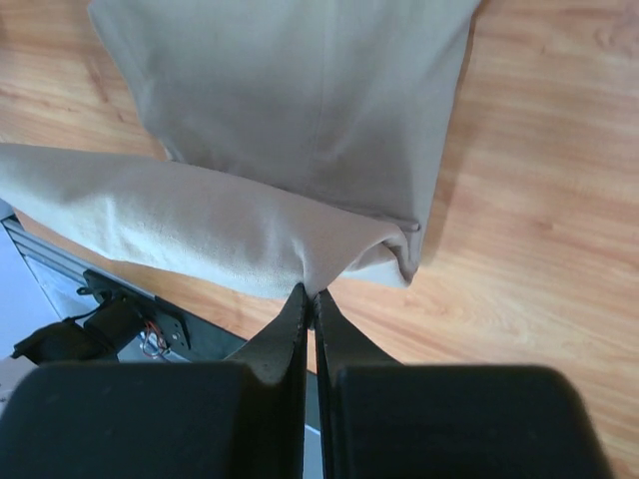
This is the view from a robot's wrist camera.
Find the depth of the point at (508, 303). Give it in cm.
26.0 cm
From the camera, how far is the point at (245, 320) in cm?
44.7 cm
Which would the camera see as farther away: the point at (503, 44) or the point at (130, 112)?
the point at (130, 112)
what is distance of the point at (197, 223) to the camera
Give it in cm.
16.0 cm
Depth order question: does the point at (501, 198) come after the point at (144, 83) going away from the camera? (Y/N)
N
